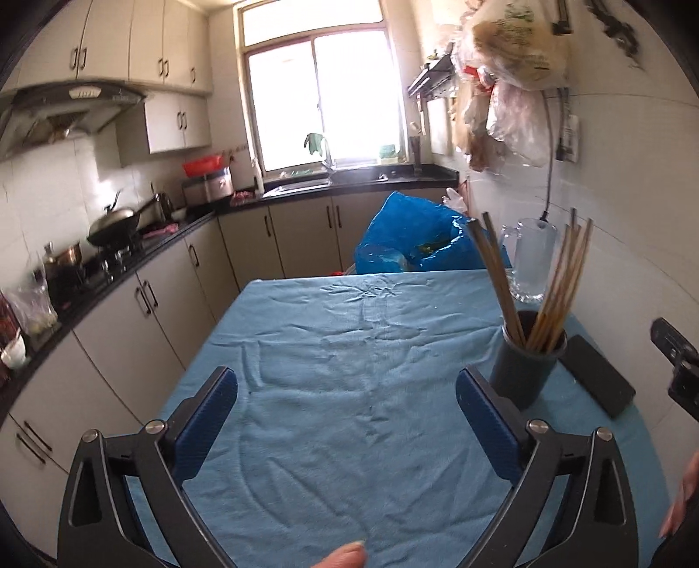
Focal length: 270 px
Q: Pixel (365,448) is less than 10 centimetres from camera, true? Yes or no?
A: no
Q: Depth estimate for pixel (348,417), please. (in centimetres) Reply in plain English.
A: Roughly 30.2 centimetres.
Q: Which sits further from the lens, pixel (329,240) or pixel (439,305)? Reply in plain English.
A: Pixel (329,240) is more distant.
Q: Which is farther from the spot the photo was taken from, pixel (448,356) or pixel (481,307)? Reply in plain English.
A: Probably pixel (481,307).
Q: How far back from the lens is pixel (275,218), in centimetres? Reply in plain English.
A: Somewhere near 149.3 centimetres.
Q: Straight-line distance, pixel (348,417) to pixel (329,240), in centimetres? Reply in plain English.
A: Around 132.9 centimetres.
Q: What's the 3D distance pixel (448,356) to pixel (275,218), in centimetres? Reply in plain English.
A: Just about 136.7 centimetres.
